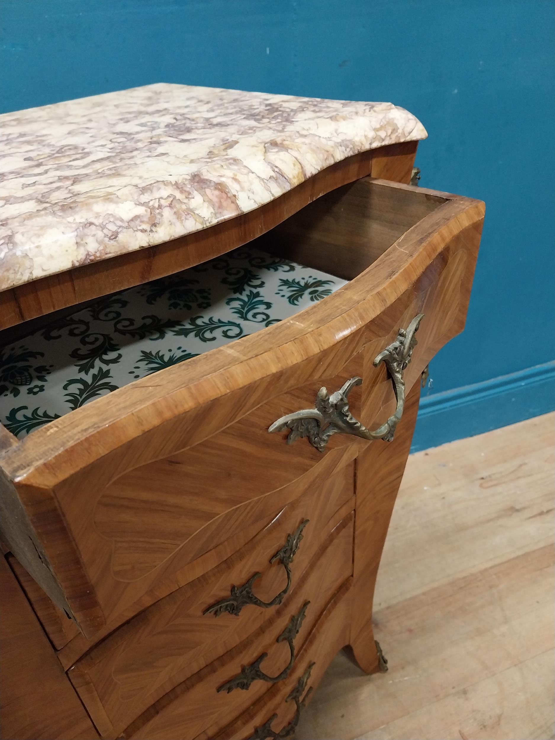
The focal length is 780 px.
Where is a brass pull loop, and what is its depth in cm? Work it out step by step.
Location: (337, 401)
Endpoints: (289, 444), (423, 317)
Span in pixels = sqrt((423 - 289)^2 + (444 - 317)^2) = 185 px
Actual span: about 11.5 cm
Depth = focal length * actual span / span in pixels = 780 * 11.5 / 185 = 48.5 cm
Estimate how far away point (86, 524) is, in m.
0.393
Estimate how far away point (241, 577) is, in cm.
57.0
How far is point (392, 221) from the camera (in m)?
0.637
